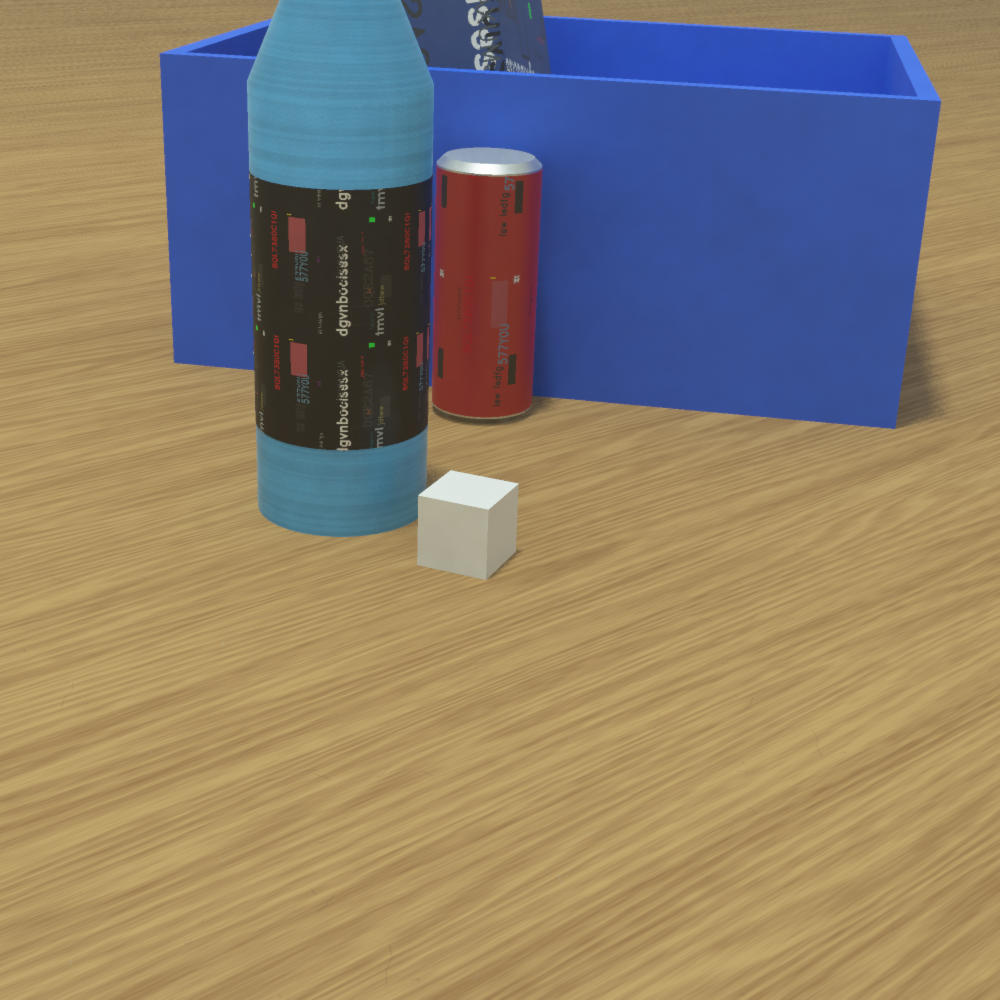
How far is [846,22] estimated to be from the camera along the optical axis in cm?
283.7

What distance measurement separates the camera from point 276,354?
2.158 ft

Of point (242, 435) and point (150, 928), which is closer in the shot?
point (150, 928)

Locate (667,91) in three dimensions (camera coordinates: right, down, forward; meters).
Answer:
(0.084, -0.204, 0.789)

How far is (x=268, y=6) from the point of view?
8.976ft

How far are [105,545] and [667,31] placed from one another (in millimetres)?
586

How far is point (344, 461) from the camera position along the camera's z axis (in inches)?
26.25

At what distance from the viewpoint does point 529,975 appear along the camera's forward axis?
1.382 feet

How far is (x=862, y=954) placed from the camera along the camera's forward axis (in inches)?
17.10

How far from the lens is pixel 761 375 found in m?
0.835

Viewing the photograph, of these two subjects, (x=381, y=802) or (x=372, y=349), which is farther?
(x=372, y=349)

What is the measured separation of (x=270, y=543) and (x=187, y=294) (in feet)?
0.838

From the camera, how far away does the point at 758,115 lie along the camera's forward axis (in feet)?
2.578

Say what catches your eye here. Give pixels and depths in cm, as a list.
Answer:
- can (485, 283): 78.5 cm

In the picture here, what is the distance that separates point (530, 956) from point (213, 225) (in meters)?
0.535

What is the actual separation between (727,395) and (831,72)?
32.2 centimetres

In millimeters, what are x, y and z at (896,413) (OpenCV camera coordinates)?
(209, -46, 830)

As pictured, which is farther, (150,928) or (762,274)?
(762,274)
